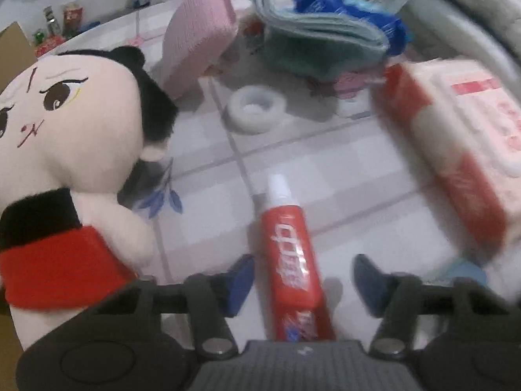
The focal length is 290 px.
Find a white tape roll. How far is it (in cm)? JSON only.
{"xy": [256, 107], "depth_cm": 25.1}
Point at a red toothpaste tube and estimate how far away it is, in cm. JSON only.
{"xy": [290, 254], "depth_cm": 16.2}
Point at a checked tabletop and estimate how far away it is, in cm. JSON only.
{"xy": [341, 176], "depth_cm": 22.8}
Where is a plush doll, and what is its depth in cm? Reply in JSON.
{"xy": [66, 144], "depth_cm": 10.7}
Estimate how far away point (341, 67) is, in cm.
25.1
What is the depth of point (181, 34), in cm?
23.0
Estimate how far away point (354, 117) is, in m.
0.260
